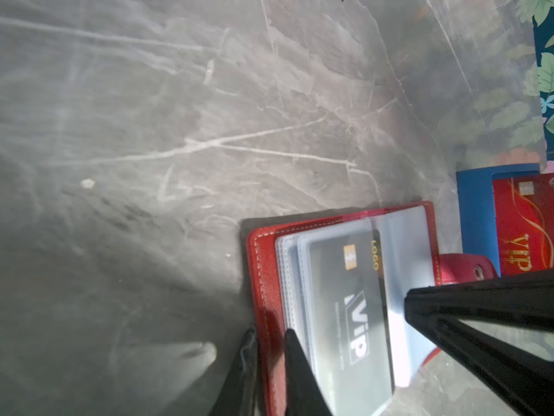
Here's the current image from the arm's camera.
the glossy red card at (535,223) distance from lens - 194 millimetres
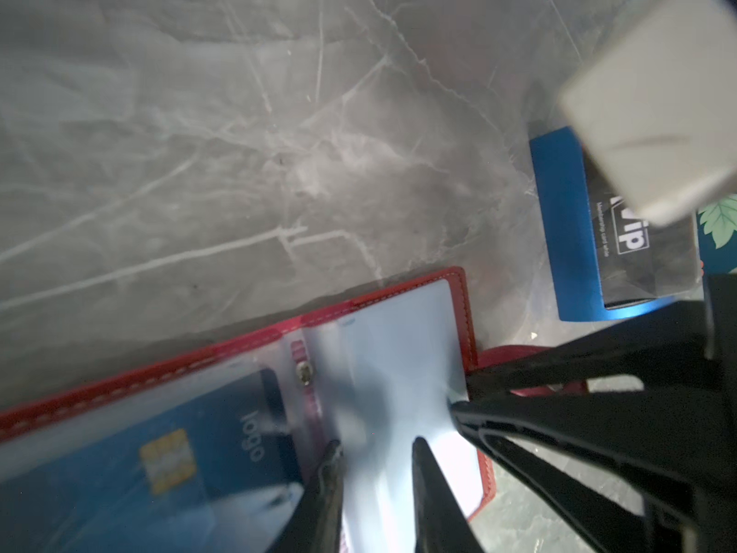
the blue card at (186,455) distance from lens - 79 millimetres
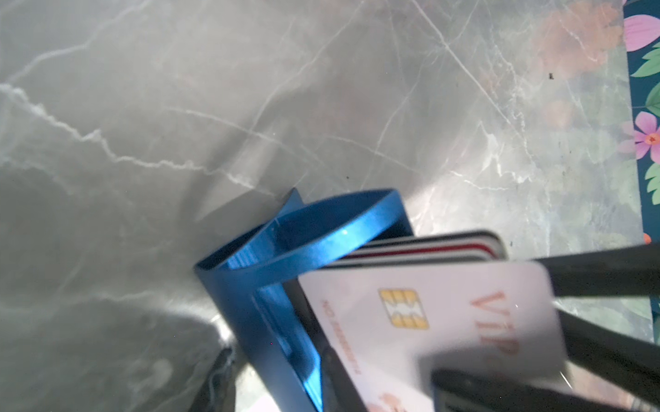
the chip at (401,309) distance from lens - 80 millimetres
